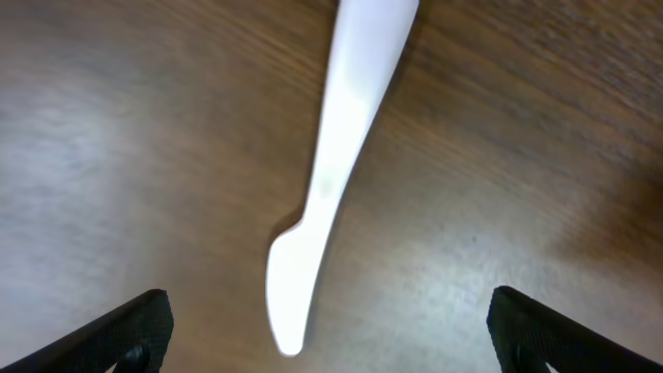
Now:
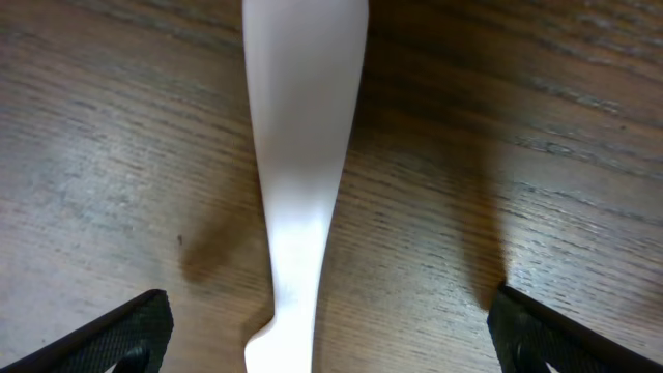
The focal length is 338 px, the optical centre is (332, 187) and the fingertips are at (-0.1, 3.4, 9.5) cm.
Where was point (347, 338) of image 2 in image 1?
[352, 245]
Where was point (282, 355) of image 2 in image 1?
[299, 255]
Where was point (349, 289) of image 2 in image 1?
[362, 202]
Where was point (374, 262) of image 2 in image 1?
[388, 183]
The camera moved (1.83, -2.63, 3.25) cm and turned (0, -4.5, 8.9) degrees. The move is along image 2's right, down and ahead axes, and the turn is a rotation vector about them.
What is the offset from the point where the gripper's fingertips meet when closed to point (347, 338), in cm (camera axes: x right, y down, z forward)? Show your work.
In image 1: (352, 245)
Lens distortion: small
Without the rotation = (352, 245) rotated by (0, 4.5, -8.9) degrees = (388, 240)
Disparity in y = 240 - 338 = -98 px
Pixels from centre = 240 - 187 = 53 px
Depth = (focal length · move down - pixels from centre · move ahead) / disparity = (338 · (-2.63) - 53 · 3.25) / (-98) = (-888.94 - 172.25) / (-98) = -1061.19 / (-98) = 10.8 cm
Right of the camera = (x - centre x) · depth / focal length = (347 - 332) · 10.8 / 338 = 0.5 cm
Down from the camera = (y - centre y) · depth / focal length = (338 - 187) · 10.8 / 338 = 4.8 cm
From the fingertips = (right, down, depth) - fingertips = (0.5, 4.8, 10.8) - (-0.1, 3.4, 9.5) = (0.6, 1.4, 1.3) cm
Is that point where the fingertips would close? no
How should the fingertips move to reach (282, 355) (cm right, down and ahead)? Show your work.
In image 1: (299, 255)
Lens distortion: small
Without the rotation = (299, 255) rotated by (0, 4.5, -8.9) degrees = (336, 257)
Disparity in y = 257 - 355 = -98 px
Pixels from centre = 257 - 187 = 70 px
Depth = (focal length · move down - pixels from centre · move ahead) / disparity = (338 · (-2.63) - 70 · 3.25) / (-98) = (-888.94 - 227.5) / (-98) = -1116.44 / (-98) = 11.4 cm
Right of the camera = (x - centre x) · depth / focal length = (282 - 332) · 11.4 / 338 = -1.7 cm
Down from the camera = (y - centre y) · depth / focal length = (355 - 187) · 11.4 / 338 = 5.7 cm
From the fingertips = (right, down, depth) - fingertips = (-1.7, 5.7, 11.4) - (-0.1, 3.4, 9.5) = (-1.6, 2.3, 1.9) cm
Is that point where the fingertips would close? no
